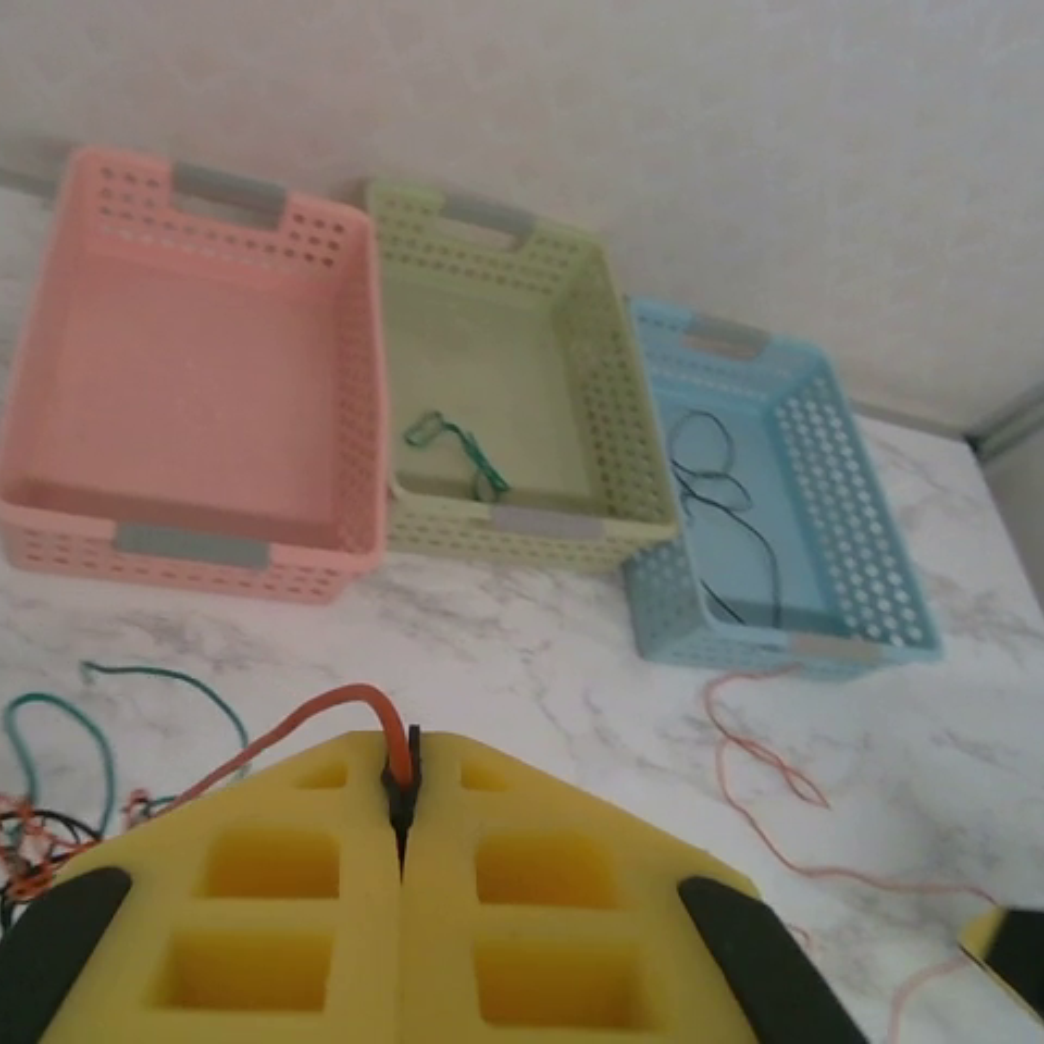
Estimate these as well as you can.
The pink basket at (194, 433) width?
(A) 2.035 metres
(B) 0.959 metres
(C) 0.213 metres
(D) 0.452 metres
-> C
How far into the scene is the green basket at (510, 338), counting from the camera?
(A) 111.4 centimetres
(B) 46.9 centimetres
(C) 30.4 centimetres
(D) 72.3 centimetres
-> D
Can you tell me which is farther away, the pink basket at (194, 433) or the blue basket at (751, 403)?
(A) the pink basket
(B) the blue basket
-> B
